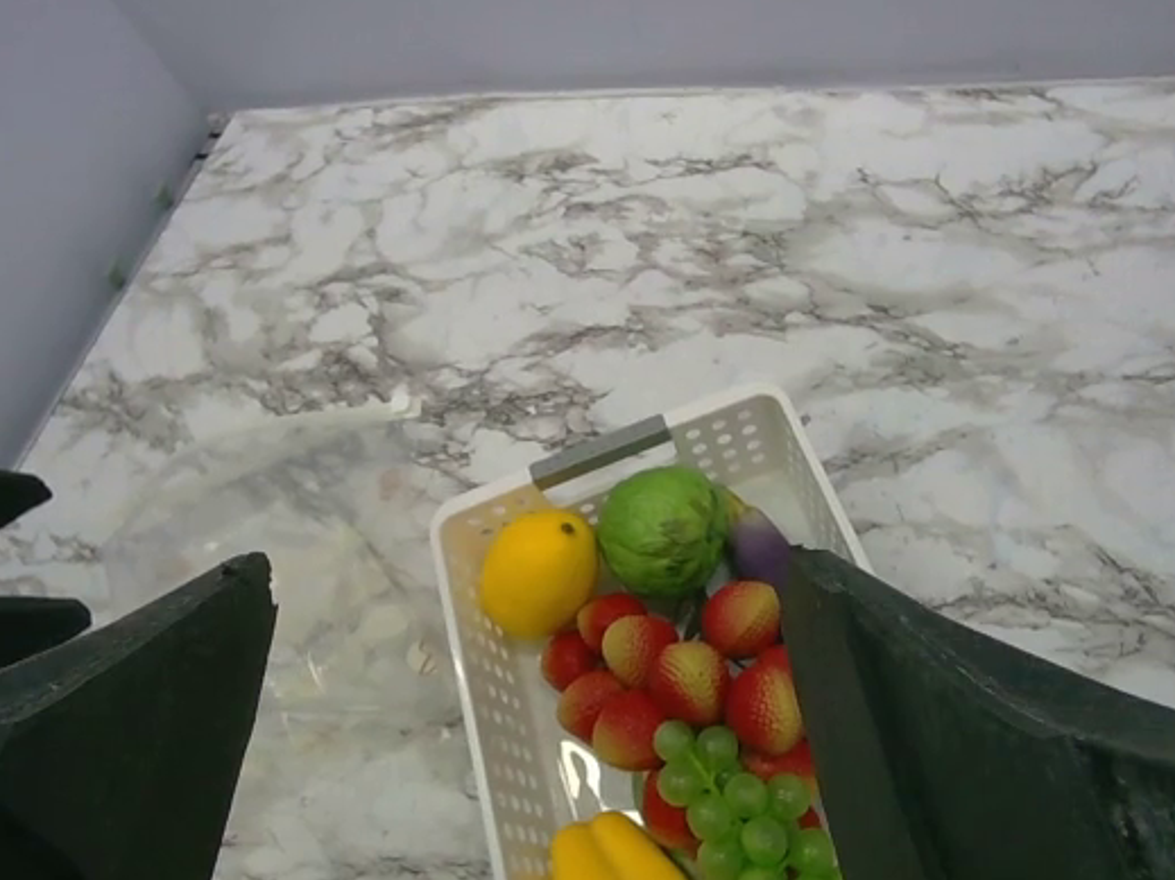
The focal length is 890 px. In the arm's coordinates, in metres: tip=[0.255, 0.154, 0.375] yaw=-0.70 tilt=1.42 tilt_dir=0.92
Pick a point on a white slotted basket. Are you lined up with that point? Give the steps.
White slotted basket: pixel (539, 779)
Going straight down, the gripper lands at: (750, 821)
Offset right in the image ≈ -0.122 m
Offset up in the image ≈ 0.041 m
Image right, in the arm's axes = (cos(yaw), sin(yaw)) = (cos(-0.70), sin(-0.70)) = (0.765, -0.644)
Image up, in the arm's axes = (-sin(yaw), cos(yaw)) = (0.644, 0.765)
Move = offset right × image right + offset up × image up = -0.122 × (0.765, -0.644) + 0.041 × (0.644, 0.765) = (-0.067, 0.110) m
Goal = tip + move = (0.255, 0.154) + (-0.067, 0.110) = (0.188, 0.264) m
Distance to move = √((-0.067)² + 0.110²) = 0.129 m
Lined up (within 0.02 m)? 0.129 ≥ 0.02, so no
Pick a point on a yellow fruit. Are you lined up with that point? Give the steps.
Yellow fruit: pixel (539, 568)
Going straight down, the gripper lands at: (750, 821)
Offset right in the image ≈ -0.099 m
Offset up in the image ≈ 0.134 m
Image right, in the arm's axes = (cos(yaw), sin(yaw)) = (cos(-0.70), sin(-0.70)) = (0.765, -0.644)
Image up, in the arm's axes = (-sin(yaw), cos(yaw)) = (0.644, 0.765)
Move = offset right × image right + offset up × image up = -0.099 × (0.765, -0.644) + 0.134 × (0.644, 0.765) = (0.011, 0.166) m
Goal = tip + move = (0.255, 0.154) + (0.011, 0.166) = (0.266, 0.320) m
Distance to move = √(0.011² + 0.166²) = 0.166 m
Lined up (within 0.02 m)? 0.166 ≥ 0.02, so no
